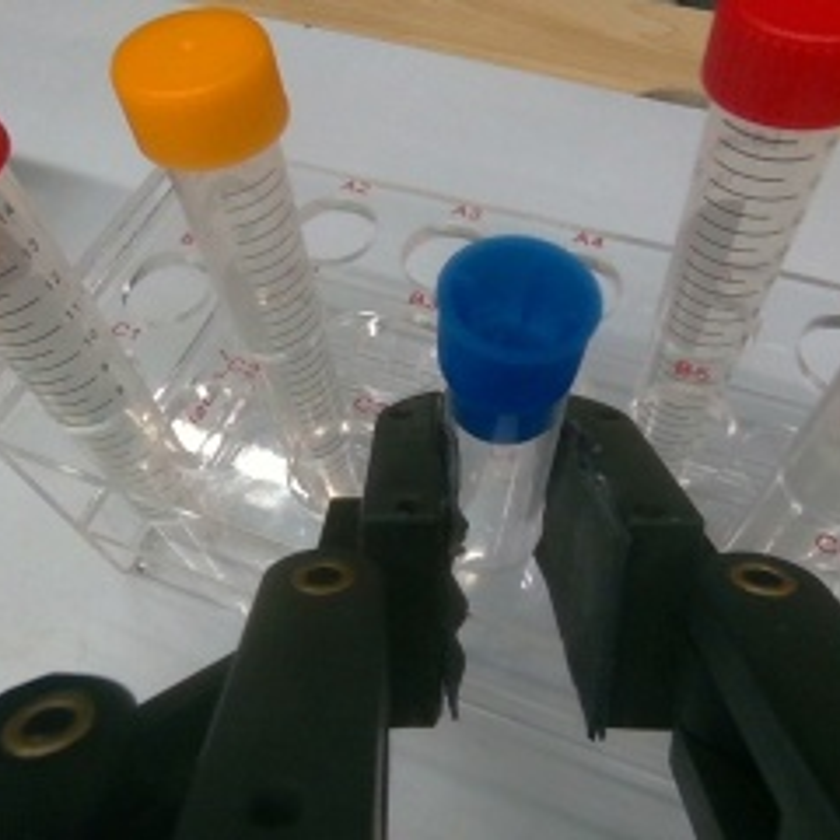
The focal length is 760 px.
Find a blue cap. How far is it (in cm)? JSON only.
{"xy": [519, 288], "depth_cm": 6.5}
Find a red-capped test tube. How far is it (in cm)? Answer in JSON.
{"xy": [803, 54], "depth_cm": 8.1}
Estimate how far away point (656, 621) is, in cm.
7.6
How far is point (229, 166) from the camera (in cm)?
9.9
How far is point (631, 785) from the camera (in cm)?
15.6
